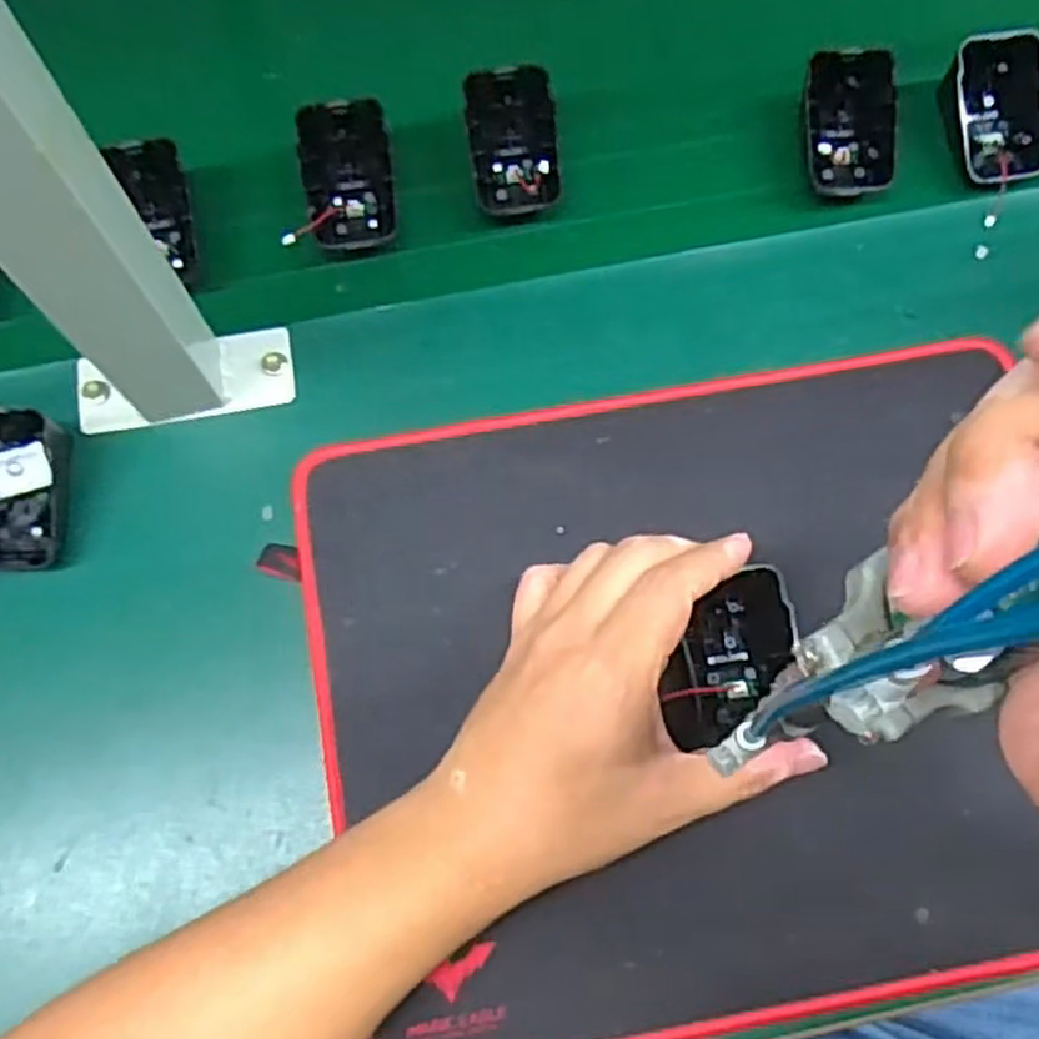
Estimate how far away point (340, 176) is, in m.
0.450
